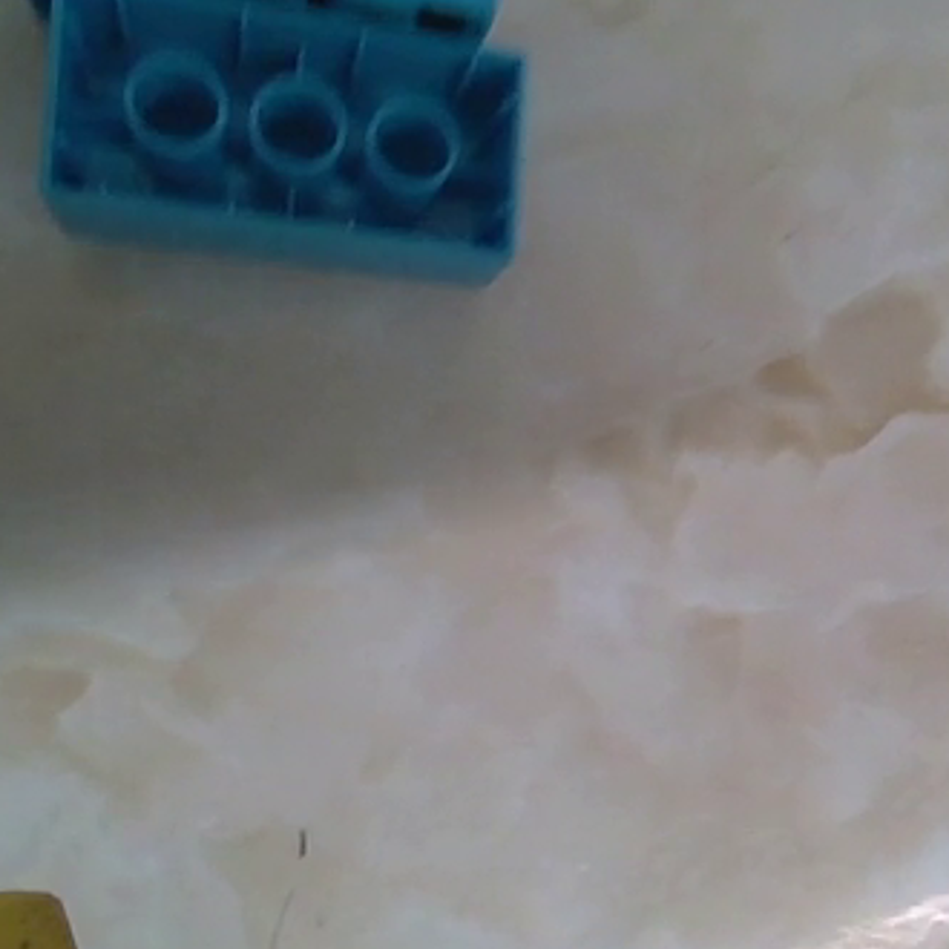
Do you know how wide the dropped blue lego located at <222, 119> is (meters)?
0.035 m
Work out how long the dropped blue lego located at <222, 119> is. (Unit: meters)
0.063 m
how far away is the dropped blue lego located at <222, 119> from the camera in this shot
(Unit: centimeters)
15.3 cm
